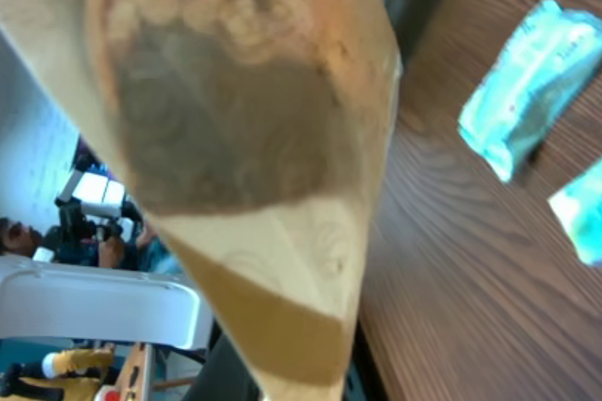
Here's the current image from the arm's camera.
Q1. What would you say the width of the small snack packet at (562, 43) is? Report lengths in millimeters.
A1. approximately 66 millimeters

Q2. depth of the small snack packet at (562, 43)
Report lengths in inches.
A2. approximately 13.4 inches

